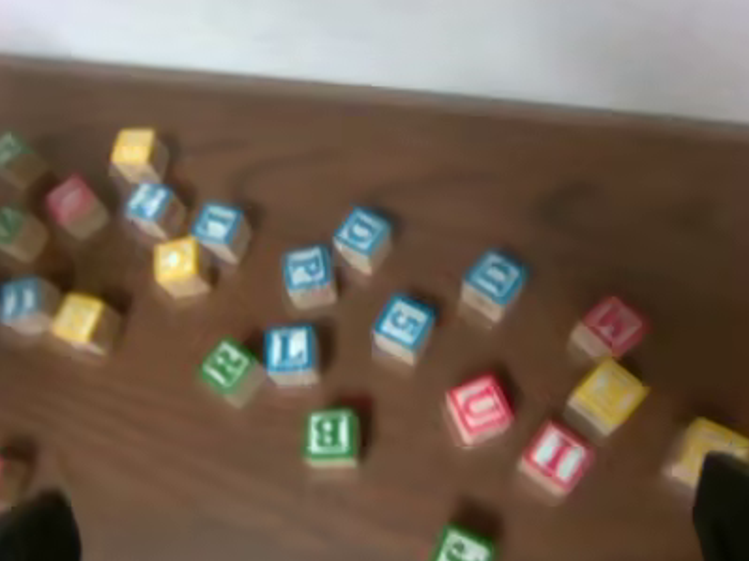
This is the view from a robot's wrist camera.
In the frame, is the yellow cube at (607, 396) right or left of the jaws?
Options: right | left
right
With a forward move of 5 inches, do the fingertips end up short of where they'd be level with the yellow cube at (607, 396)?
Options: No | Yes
Yes
